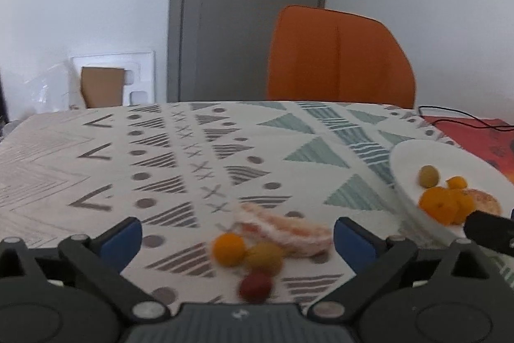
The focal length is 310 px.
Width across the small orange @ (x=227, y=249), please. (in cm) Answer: 2.5 cm
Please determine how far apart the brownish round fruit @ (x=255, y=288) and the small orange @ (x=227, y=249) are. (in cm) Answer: 3.6 cm
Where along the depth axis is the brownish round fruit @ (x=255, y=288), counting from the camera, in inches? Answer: 7.3 in
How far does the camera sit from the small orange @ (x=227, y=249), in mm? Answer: 211 mm
